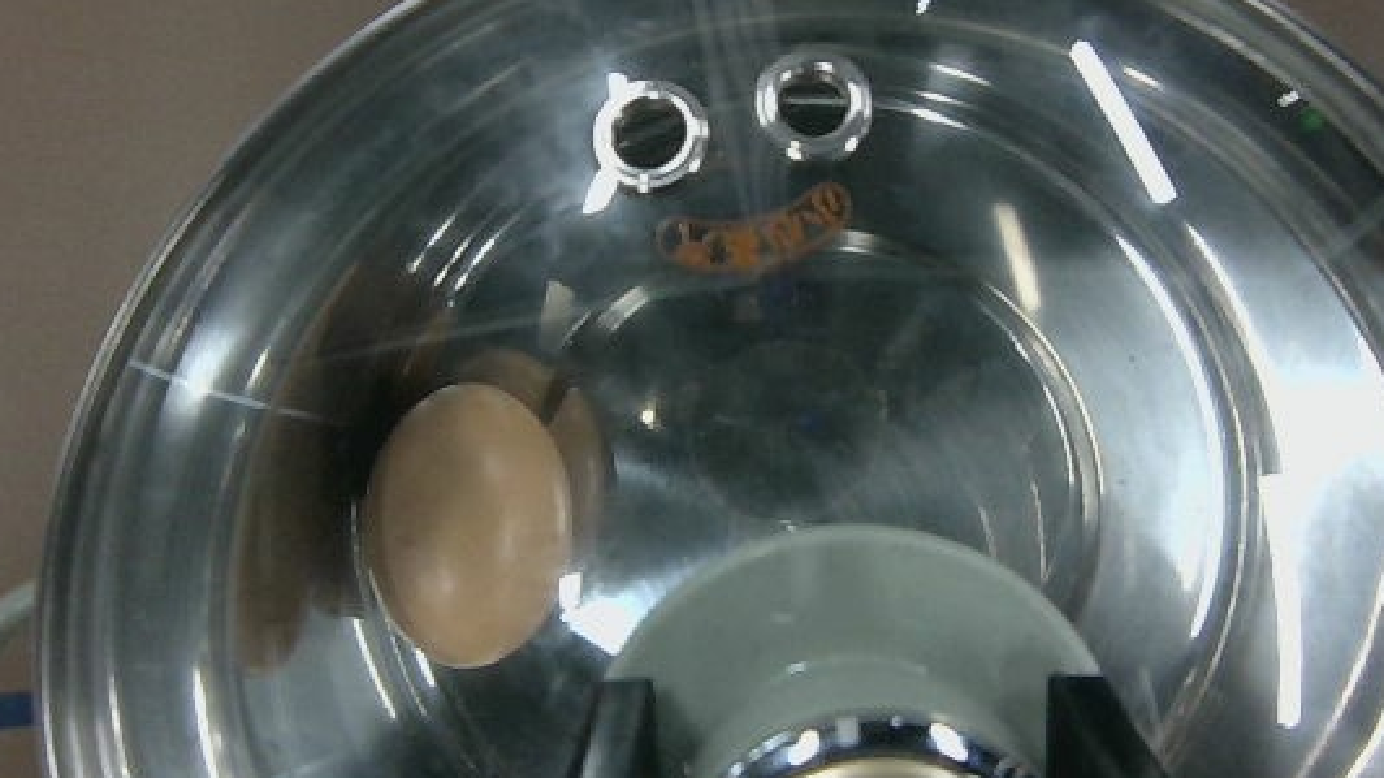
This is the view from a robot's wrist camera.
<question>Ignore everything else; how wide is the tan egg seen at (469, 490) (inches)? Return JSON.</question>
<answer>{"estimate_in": 1.6}</answer>
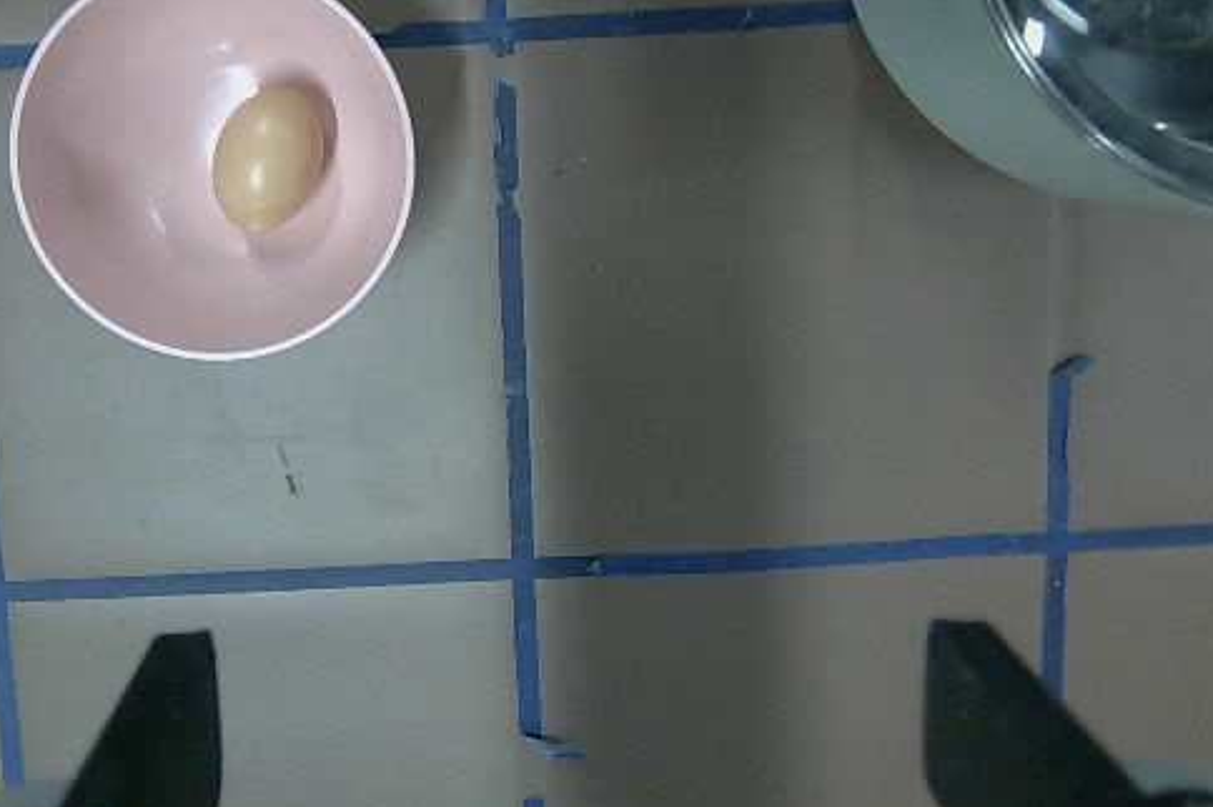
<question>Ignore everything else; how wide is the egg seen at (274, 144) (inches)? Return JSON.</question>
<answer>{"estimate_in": 1.7}</answer>
